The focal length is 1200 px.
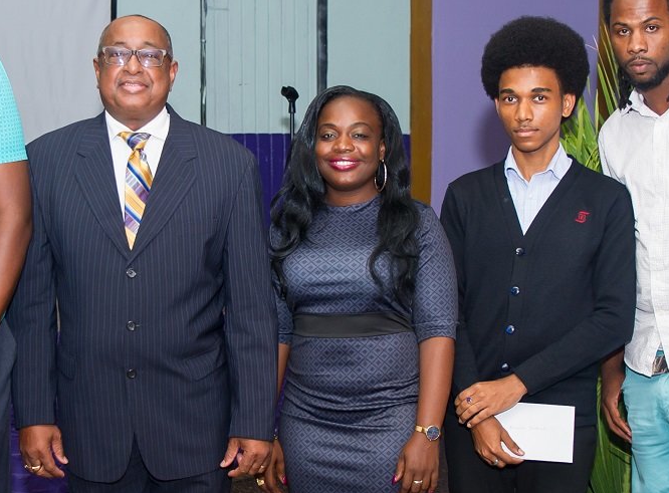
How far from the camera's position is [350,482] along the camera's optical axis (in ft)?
7.54

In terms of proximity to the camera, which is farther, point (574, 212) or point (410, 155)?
point (410, 155)

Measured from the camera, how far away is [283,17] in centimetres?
825

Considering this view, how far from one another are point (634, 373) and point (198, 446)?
912 millimetres

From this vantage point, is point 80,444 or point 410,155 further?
point 410,155

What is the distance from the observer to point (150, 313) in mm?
2176

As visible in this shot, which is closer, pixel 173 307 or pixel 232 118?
pixel 173 307

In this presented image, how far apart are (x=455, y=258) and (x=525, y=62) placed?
411mm

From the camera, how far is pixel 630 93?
2.61 m

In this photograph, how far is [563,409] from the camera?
7.45 ft

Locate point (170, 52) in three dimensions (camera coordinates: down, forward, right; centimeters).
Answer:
(-35, 219, -30)

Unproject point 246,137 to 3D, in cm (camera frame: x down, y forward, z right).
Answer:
(-75, 826, -61)

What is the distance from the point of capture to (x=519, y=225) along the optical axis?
236 centimetres

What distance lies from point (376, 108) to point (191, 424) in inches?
27.3

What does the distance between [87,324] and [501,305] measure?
31.3 inches

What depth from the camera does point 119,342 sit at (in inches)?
85.8

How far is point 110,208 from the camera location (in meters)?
2.19

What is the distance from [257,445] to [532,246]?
25.8 inches

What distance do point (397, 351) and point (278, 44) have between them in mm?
6197

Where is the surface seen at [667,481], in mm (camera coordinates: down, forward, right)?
(483, 2455, 682)

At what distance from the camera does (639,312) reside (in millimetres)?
2430
